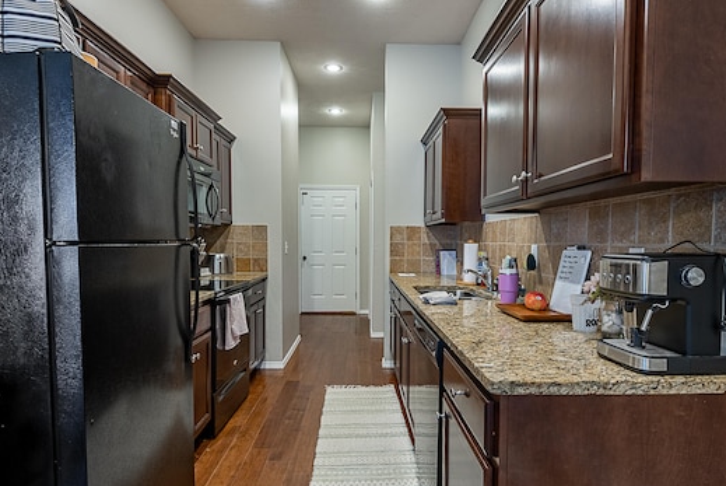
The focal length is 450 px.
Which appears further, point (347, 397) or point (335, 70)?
point (335, 70)

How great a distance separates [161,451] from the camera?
5.48ft

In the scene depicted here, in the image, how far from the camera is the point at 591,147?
1201mm

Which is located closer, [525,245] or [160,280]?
[160,280]

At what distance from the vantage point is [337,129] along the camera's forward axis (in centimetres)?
732

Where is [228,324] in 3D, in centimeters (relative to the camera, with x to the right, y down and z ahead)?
(-84, 51, 284)

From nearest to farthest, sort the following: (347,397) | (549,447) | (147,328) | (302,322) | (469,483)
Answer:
(549,447) → (469,483) → (147,328) → (347,397) → (302,322)

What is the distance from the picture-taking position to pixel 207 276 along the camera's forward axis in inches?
148

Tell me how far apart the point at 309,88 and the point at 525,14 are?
4.30m

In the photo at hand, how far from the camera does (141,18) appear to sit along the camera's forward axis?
3.26m

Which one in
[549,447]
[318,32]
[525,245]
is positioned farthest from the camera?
[318,32]

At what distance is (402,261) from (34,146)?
10.9 feet

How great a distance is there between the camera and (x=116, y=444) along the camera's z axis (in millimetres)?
1400

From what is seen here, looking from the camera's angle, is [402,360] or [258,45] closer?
[402,360]

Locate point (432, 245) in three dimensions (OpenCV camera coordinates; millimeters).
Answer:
(665, 31, 4302)

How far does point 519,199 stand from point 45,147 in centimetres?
156

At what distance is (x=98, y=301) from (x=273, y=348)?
10.0 ft

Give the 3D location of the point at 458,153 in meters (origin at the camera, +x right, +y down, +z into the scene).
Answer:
(0.71, -0.67, 3.43)

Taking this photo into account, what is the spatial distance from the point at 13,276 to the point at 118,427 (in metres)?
0.55

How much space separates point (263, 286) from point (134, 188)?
268 cm

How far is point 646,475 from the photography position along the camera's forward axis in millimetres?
995

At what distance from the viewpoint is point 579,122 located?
127 centimetres

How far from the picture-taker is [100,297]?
1337 mm
